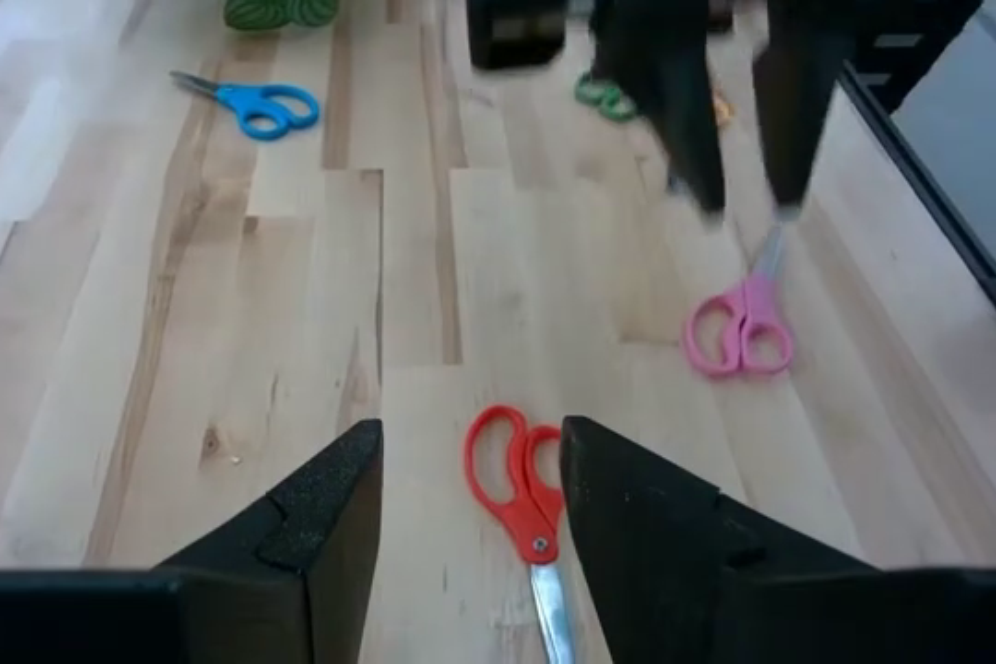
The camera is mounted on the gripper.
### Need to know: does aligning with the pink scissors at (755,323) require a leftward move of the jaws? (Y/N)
N

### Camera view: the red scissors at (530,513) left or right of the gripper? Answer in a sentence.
From the hand's current position, the red scissors at (530,513) is to the right.

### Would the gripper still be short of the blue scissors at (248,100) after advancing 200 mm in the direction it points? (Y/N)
Y

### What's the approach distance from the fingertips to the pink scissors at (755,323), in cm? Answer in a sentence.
The along-axis distance from the fingertips to the pink scissors at (755,323) works out to 22.0 cm.

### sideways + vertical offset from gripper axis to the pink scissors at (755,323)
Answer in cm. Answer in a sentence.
In the gripper frame, pointing the fingers straight at the pink scissors at (755,323) calls for a shift of 17.8 cm right and 5.1 cm down.

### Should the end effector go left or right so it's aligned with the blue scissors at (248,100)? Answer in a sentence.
To reach the blue scissors at (248,100), the hand has to go left.

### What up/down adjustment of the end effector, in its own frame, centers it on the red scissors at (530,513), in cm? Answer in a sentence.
The up/down offset of the red scissors at (530,513) from the tool axis, in the tool frame, is 11.3 cm down.

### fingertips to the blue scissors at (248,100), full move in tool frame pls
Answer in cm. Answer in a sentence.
The TCP reaches the blue scissors at (248,100) after a tool-frame translation of 13.6 cm left, 7.0 cm up and 37.1 cm forward.

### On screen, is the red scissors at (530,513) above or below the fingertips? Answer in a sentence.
The red scissors at (530,513) appears below the fingertips in the picture.

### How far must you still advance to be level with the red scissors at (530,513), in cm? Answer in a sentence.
Along the tool axis, the red scissors at (530,513) sits beyond the tool tip by 13.2 cm.

